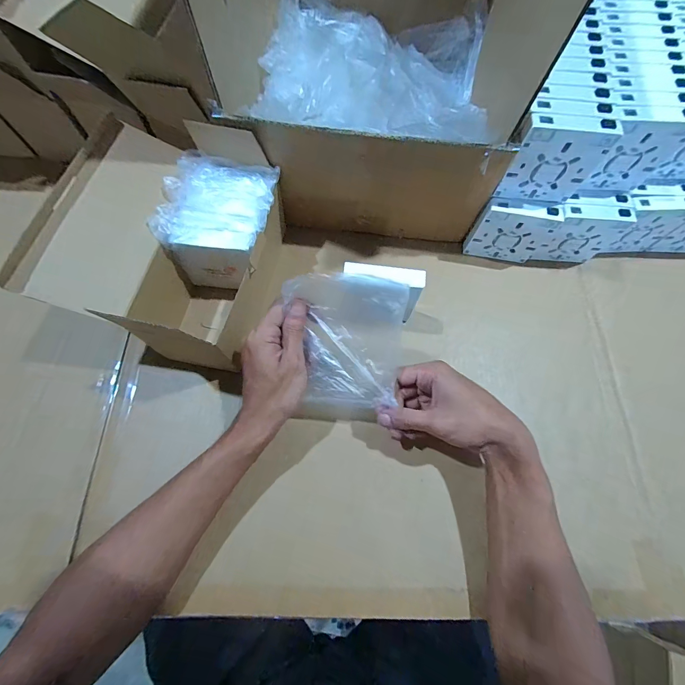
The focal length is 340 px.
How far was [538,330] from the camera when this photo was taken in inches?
16.82

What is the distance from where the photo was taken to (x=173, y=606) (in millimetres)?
312

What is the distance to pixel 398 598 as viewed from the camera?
0.325 m

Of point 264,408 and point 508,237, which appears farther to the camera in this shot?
point 508,237

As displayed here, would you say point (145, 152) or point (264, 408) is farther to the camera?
point (145, 152)

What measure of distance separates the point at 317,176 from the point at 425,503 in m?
0.390

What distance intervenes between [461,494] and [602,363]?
24.7cm

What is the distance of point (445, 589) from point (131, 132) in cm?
56.9

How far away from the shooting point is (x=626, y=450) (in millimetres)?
380

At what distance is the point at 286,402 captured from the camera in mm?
314

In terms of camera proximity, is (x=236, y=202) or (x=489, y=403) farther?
(x=236, y=202)

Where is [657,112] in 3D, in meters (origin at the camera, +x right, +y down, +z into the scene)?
(0.308, -0.225, 0.328)

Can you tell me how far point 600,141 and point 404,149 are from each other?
18.8 centimetres

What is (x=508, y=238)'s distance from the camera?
43.0 cm

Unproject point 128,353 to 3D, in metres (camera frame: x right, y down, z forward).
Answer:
(-0.256, 0.013, 0.400)

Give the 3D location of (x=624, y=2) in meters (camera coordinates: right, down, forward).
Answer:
(0.323, -0.388, 0.384)

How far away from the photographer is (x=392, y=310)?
1.023 feet

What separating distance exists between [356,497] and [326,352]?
0.531 ft

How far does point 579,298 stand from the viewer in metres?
0.457

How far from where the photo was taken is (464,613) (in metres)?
0.318

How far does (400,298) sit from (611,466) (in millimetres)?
312
